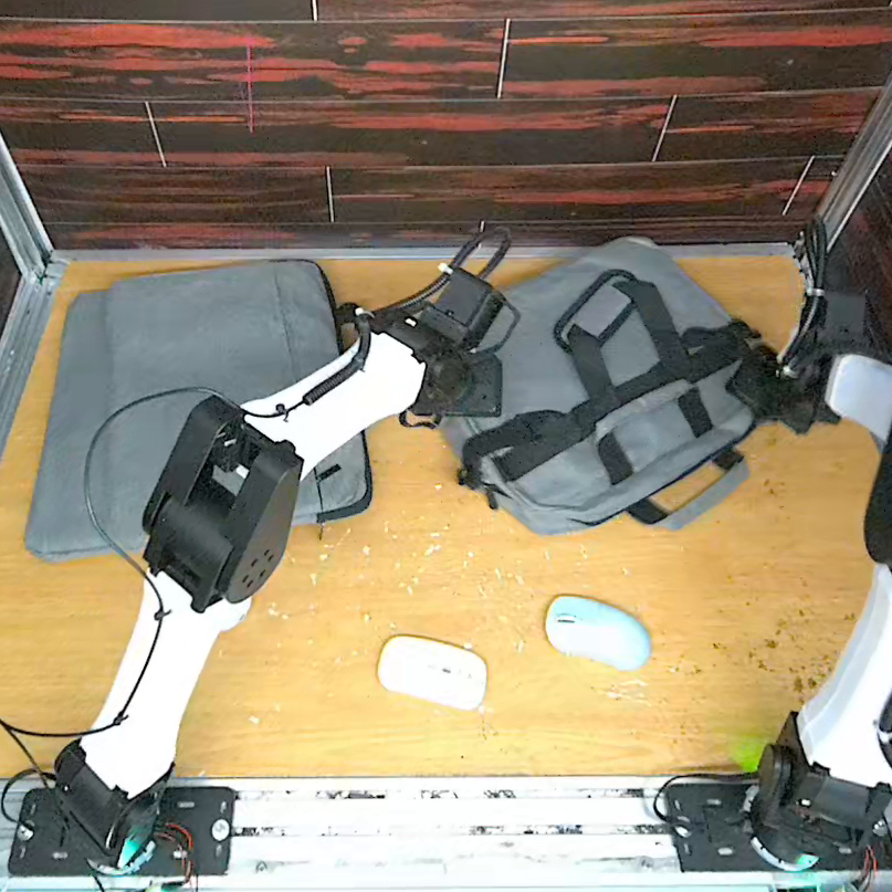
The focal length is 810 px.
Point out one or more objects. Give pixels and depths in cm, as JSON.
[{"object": "middle grey laptop sleeve", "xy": [213, 326], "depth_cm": 104.3}, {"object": "front aluminium rail", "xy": [316, 852], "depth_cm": 74.5}]
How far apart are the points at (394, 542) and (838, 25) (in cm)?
81.4
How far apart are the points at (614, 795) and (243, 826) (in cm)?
35.4
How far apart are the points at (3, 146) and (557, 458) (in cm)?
83.8
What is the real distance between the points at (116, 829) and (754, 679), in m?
0.629
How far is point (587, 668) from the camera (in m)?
0.843
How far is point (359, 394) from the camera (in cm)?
64.2
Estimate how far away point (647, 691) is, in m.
0.835
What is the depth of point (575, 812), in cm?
78.2
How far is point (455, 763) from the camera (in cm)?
79.5
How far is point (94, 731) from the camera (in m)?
0.643
